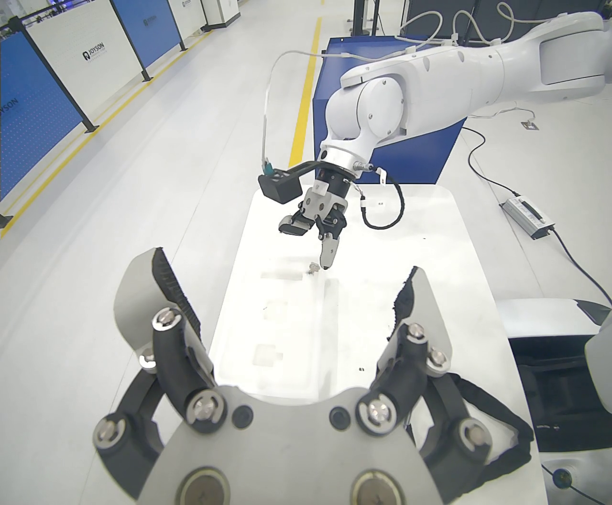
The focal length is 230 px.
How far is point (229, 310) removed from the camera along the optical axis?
0.482 m

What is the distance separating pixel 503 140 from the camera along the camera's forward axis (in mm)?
1712

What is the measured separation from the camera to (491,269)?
114.2 cm

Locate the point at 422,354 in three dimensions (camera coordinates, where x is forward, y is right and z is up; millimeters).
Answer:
(75, 44, -33)

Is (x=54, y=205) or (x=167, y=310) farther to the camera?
(x=54, y=205)

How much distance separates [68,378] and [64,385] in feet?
0.100

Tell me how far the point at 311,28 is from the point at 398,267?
17.241 ft

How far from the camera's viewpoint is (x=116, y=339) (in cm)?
112.8

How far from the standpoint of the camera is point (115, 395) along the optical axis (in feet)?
3.215

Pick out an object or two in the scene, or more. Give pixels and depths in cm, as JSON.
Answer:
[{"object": "blue cabinet", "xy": [417, 158], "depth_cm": 68.1}, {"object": "tray", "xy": [288, 282], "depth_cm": 51.2}]

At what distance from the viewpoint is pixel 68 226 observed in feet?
5.465

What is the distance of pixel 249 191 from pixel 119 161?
4.824 ft

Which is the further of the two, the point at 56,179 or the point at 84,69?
the point at 84,69

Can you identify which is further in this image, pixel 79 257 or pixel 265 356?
pixel 79 257

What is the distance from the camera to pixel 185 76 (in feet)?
10.441

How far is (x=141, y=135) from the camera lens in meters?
2.328

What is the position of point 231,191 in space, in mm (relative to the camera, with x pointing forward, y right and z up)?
(1665, -448, 478)

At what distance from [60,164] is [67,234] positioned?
1.265 m
